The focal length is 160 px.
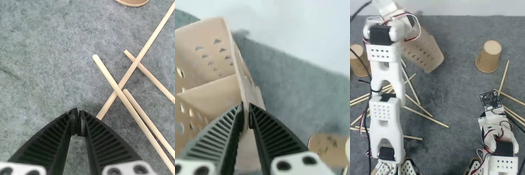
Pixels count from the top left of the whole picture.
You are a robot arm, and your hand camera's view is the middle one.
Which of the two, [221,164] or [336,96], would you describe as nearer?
[221,164]

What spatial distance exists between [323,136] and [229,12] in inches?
12.33

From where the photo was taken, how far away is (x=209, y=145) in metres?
0.087

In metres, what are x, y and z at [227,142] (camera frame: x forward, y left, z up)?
(0.089, 0.019, -0.030)

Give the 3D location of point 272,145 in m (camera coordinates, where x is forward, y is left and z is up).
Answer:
(0.087, -0.005, -0.031)

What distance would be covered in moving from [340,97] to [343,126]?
74 millimetres

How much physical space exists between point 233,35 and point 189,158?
1.076ft

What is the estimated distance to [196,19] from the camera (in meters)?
0.344

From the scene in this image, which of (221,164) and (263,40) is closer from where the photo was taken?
(221,164)

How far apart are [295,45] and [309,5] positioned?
0.103 m

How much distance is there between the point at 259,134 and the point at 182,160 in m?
0.041

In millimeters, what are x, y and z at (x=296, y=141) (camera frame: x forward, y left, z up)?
(88, -18, -29)

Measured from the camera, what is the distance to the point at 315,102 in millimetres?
392

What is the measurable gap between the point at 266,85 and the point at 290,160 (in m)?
0.286

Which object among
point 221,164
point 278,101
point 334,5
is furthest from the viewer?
point 278,101

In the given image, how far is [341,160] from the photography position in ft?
0.916

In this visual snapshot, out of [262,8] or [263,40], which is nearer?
[262,8]

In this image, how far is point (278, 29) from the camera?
34.2cm

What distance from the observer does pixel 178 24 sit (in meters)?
0.325

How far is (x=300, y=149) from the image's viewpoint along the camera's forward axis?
0.084 m

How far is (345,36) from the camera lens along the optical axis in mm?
334

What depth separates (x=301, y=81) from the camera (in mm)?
396

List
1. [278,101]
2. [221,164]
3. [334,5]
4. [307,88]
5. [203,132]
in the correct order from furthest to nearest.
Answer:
1. [307,88]
2. [278,101]
3. [334,5]
4. [203,132]
5. [221,164]
